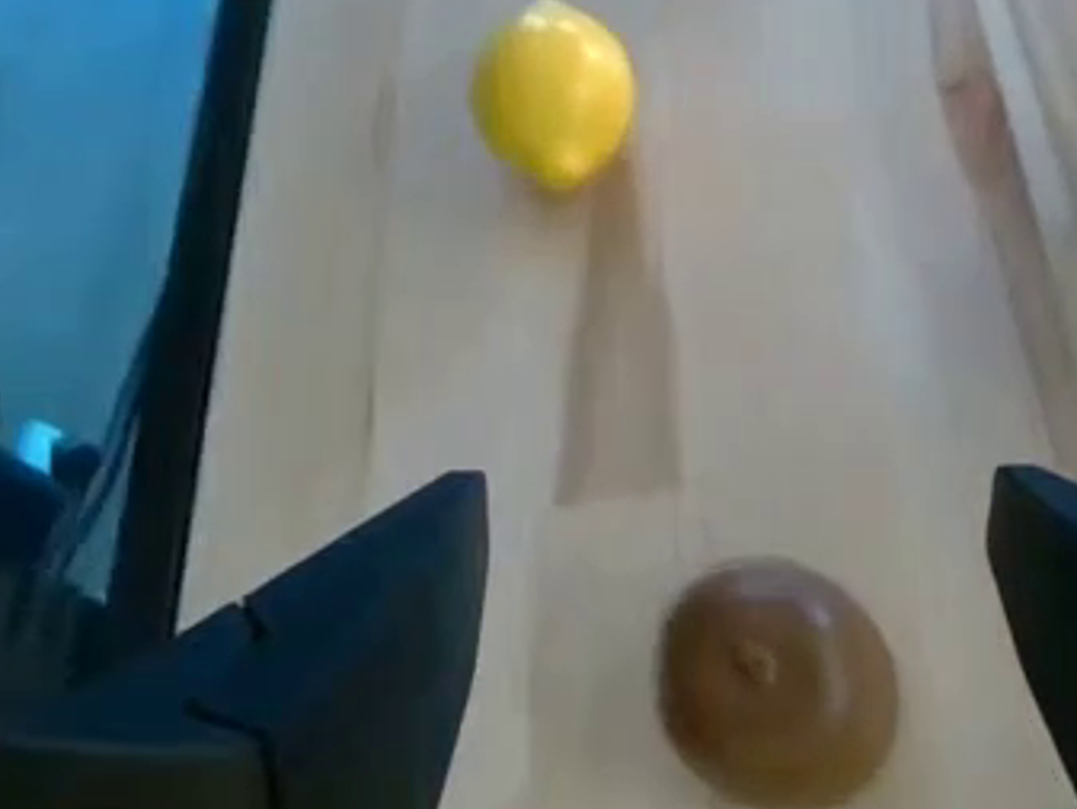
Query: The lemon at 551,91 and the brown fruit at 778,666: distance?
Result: Roughly 152 mm.
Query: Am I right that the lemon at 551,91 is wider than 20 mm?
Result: Yep.
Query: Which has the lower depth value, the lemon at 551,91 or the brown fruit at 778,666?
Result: The brown fruit is nearer the lens.
